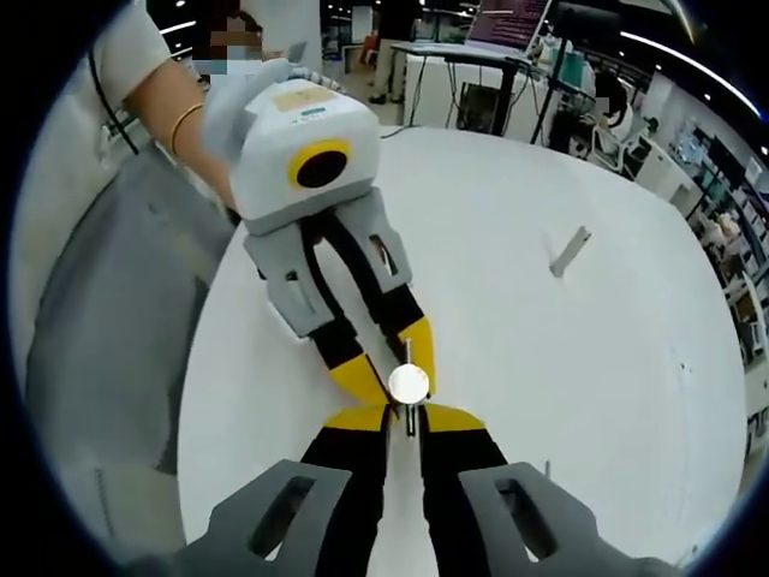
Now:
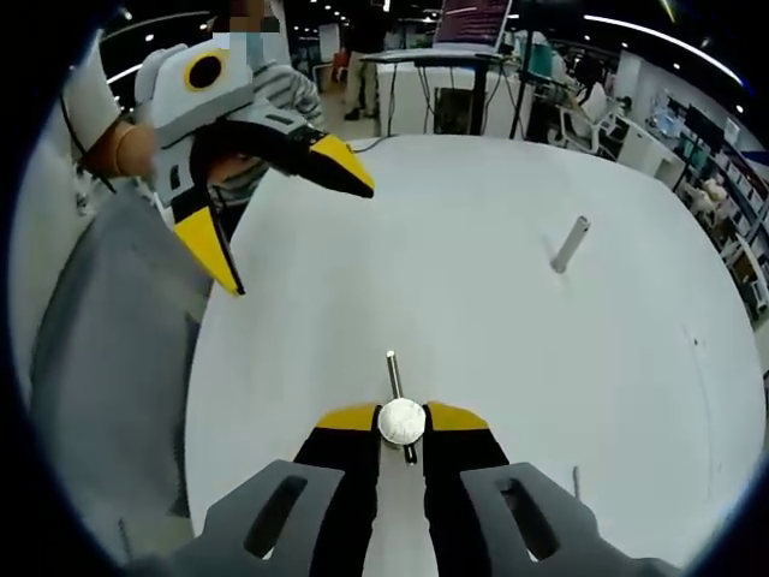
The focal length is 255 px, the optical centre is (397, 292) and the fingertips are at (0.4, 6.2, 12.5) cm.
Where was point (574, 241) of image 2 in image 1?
[573, 249]
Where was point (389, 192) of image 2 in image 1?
[407, 179]
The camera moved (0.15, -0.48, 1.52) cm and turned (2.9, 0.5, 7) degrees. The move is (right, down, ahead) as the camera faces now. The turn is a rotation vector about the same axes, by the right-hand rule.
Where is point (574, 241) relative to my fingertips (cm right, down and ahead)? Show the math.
Same point in image 1: (573, 249)
Lens distortion: large, but it mostly cancels out here
Corrected for the turn = (573, 249) rotated by (-2.9, -0.5, -7) degrees = (562, 242)
Shift in x = 562 - 574 = -12 px
Pixels from centre = 562 - 397 = 165 px
Depth = (focal length * move right - pixels from centre * move ahead) / shift = (255 * 0.15 - 165 * 1.52) / (-12) = (38.25 - 250.8) / (-12) = -212.55 / (-12) = 17.7 cm
Right of the camera ~ 15.1 cm
Down from the camera ~ -4.4 cm
Offset = (right, down, depth) - fingertips = (15.1, -4.4, 17.7) - (0.4, 6.2, 12.5) = (14.7, -10.6, 5.2) cm
Between the fingers? no
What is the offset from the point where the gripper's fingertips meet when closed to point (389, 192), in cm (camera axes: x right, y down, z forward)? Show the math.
Same point in image 1: (407, 179)
Lens distortion: small
Corrected for the turn = (407, 179) rotated by (-2.9, -0.5, -7) degrees = (392, 194)
Shift in x = 392 - 389 = 3 px, too small to triangulate
Depth by eye ~ 29.2 cm
Right of the camera ~ -1.0 cm
Down from the camera ~ -12.1 cm
Offset = (right, down, depth) - fingertips = (-1.0, -12.1, 29.2) - (0.4, 6.2, 12.5) = (-1.4, -18.3, 16.7) cm
Between the fingers? no
